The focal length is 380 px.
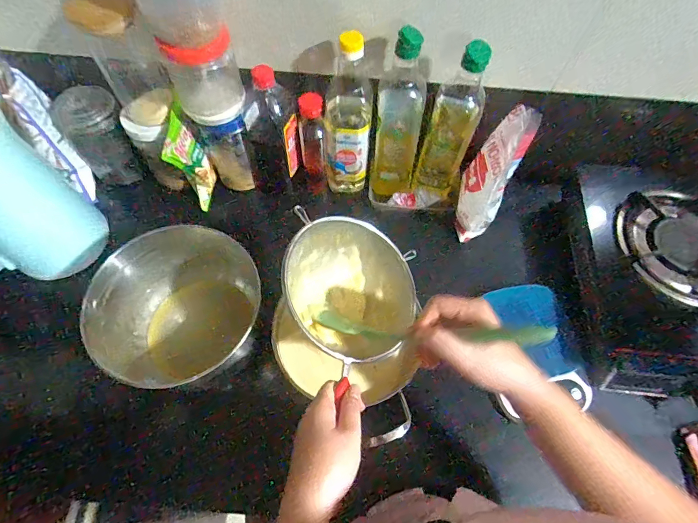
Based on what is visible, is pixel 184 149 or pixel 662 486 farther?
pixel 184 149

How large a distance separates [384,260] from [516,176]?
13.03 inches

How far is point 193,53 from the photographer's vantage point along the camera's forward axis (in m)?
0.53

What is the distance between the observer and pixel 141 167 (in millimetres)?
711

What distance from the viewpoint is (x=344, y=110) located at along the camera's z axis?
25.26 inches

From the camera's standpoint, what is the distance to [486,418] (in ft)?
1.49

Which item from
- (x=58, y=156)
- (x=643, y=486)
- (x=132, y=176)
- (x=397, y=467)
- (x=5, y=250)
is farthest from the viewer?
(x=132, y=176)

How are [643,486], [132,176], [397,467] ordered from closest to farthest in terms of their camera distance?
1. [643,486]
2. [397,467]
3. [132,176]

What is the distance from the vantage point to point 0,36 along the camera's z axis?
0.59 m

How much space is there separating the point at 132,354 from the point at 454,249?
563mm

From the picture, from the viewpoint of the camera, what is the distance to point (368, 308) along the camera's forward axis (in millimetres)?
522

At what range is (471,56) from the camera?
19.57 inches

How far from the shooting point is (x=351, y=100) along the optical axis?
2.050ft

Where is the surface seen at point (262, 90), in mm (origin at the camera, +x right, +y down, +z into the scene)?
(-124, -247, 554)

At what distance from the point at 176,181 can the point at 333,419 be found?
1.829ft

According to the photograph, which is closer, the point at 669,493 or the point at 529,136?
the point at 669,493

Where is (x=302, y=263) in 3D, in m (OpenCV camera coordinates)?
(-0.058, 0.002, 0.483)

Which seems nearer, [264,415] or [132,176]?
[264,415]

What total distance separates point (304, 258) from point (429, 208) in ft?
1.04

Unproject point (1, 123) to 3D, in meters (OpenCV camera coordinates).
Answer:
(-0.442, -0.176, 0.489)

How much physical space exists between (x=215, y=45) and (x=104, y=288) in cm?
36.8

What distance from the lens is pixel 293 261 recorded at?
46.2 centimetres

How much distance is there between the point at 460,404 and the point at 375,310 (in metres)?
0.16
